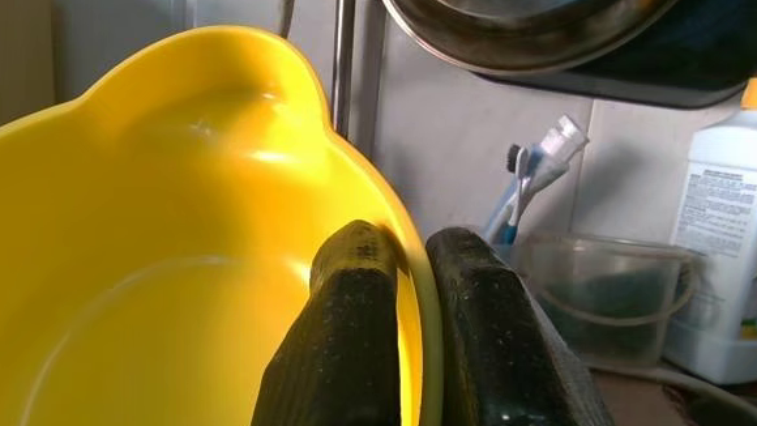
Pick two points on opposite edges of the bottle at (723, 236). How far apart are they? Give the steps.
Actual size ≈ 19.3 cm
Edge pixels: (723, 122), (723, 383)
Size in pixels = 383 - 122 = 261 px
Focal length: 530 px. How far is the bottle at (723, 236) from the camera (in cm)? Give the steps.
Depth = focal length · actual size / size in pixels = 530 · 19.3 / 261 = 39.2 cm
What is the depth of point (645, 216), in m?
0.47
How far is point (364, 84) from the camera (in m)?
0.48
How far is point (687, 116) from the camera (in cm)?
44.9
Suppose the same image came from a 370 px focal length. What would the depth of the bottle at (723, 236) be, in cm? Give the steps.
Depth = focal length · actual size / size in pixels = 370 · 19.3 / 261 = 27.4 cm
